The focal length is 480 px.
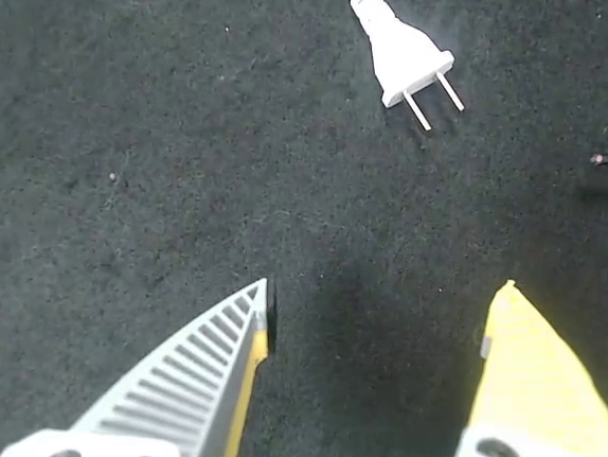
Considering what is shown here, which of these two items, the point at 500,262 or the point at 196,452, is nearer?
the point at 196,452

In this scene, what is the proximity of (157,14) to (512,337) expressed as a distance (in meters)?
0.15

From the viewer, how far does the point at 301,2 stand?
0.17 meters

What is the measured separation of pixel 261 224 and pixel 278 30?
67mm

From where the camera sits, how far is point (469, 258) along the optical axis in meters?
0.16

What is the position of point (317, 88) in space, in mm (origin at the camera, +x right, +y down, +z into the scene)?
(4, -47, 163)

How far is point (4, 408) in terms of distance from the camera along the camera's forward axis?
153mm

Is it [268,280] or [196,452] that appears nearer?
[196,452]

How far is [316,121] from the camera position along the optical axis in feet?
0.53

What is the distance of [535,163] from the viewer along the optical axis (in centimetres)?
16.4

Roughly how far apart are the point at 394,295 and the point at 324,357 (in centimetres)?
3.1

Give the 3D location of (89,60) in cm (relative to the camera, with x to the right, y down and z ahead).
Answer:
(-7.2, -5.6, 16.1)

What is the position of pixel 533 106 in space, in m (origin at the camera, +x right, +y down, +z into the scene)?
(0.078, -0.041, 0.165)

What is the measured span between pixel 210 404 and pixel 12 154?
12.0 centimetres

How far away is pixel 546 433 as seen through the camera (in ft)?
0.25

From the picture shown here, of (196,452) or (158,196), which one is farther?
(158,196)

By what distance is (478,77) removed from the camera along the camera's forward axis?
16.5 cm

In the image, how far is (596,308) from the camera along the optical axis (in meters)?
0.16

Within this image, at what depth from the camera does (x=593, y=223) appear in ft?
0.54

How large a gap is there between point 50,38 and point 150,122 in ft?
0.15

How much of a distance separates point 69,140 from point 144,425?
111 millimetres
